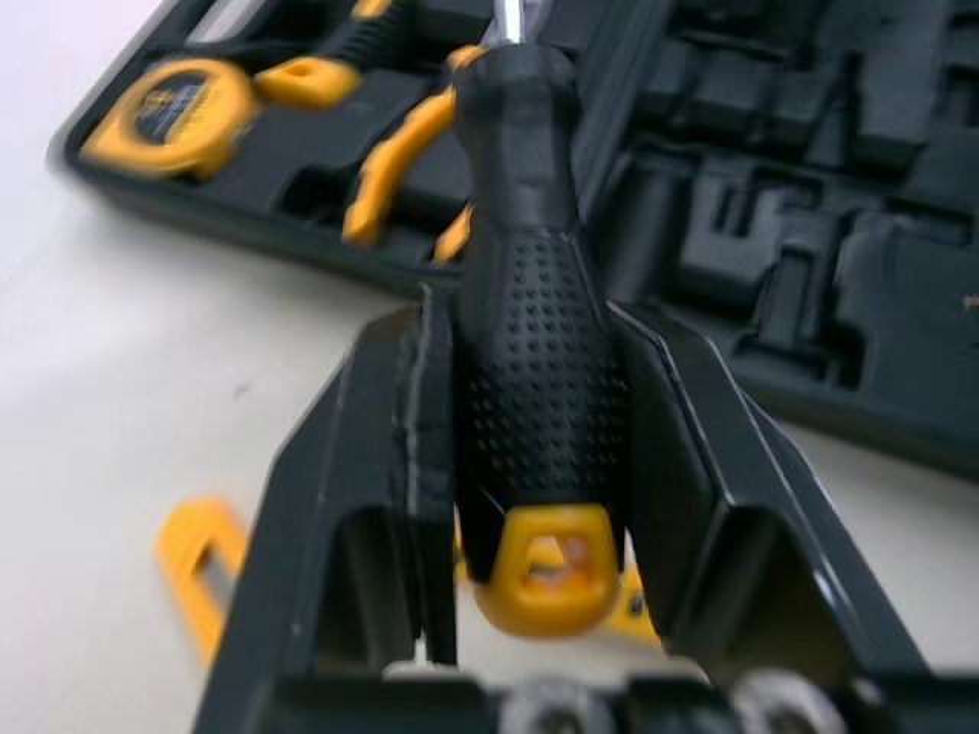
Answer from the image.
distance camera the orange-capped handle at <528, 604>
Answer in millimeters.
70mm.
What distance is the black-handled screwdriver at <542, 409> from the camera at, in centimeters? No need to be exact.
Maybe 7cm.
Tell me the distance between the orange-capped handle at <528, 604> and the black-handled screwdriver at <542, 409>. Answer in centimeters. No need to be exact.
Best guess: 2cm.
